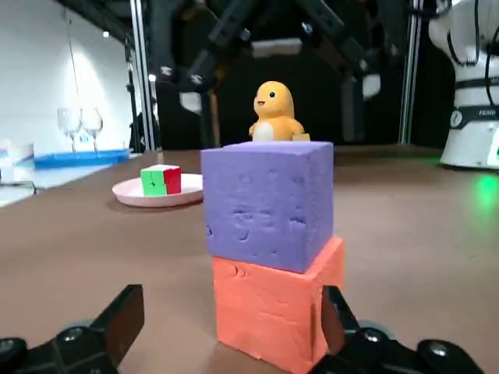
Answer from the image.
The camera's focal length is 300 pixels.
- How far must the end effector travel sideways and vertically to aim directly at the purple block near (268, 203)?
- Right by 0.017 m, up by 0.045 m
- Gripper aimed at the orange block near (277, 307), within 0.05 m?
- Yes
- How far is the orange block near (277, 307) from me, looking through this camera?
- 0.161 m
